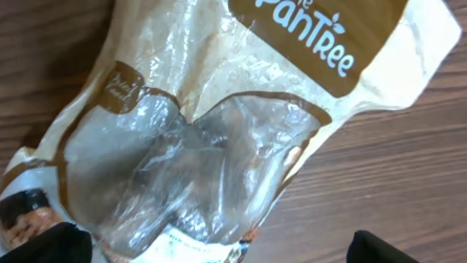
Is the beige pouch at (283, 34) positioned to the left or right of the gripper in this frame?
Right.

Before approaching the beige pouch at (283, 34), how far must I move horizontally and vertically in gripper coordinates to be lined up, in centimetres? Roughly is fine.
Right: 3 centimetres, up: 5 centimetres.

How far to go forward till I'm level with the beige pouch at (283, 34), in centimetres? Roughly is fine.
6 centimetres.

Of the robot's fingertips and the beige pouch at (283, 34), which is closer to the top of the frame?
The beige pouch at (283, 34).

